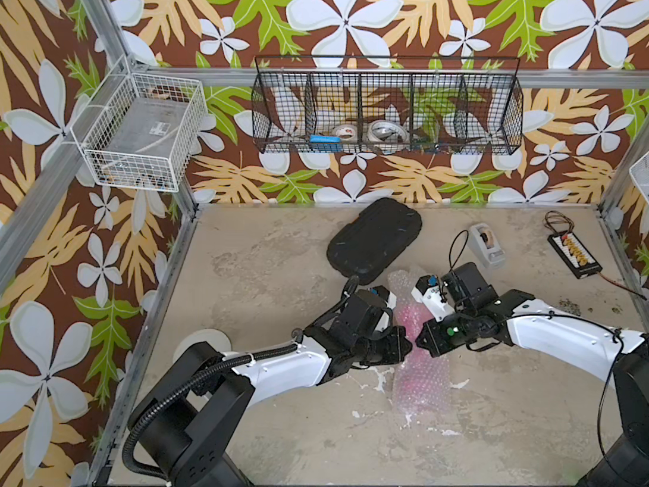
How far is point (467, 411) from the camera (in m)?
0.872
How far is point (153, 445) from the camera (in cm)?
45.6
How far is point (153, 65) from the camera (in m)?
0.948
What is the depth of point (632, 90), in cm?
99.9
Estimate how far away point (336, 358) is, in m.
0.654
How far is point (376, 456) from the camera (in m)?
0.821
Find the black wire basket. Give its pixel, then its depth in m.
(310, 104), 0.983 m
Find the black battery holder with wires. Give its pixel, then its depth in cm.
(559, 227), 115.2 cm
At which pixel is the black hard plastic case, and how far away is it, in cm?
(364, 243), 110.4 cm
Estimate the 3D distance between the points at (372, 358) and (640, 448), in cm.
41.4
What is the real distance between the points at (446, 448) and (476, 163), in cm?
70.9
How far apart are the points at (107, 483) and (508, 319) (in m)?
0.773
